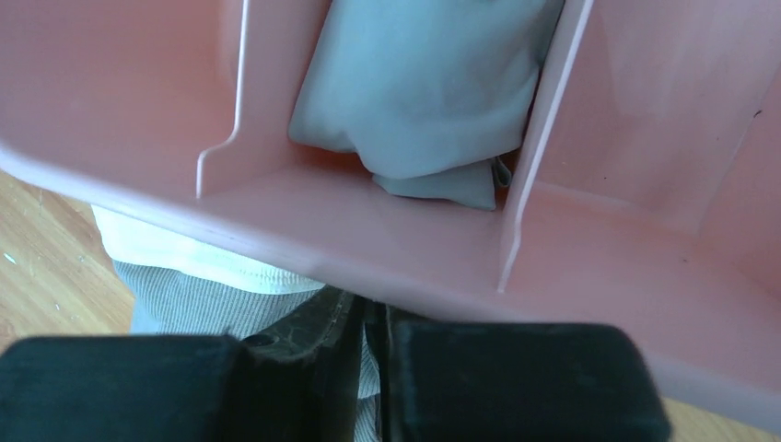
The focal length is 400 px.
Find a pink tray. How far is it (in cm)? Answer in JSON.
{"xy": [644, 253], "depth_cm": 9.7}
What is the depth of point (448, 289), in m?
0.07
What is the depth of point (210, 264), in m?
0.14
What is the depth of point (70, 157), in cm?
8.1
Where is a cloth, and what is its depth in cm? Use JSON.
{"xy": [415, 96], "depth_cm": 8.5}
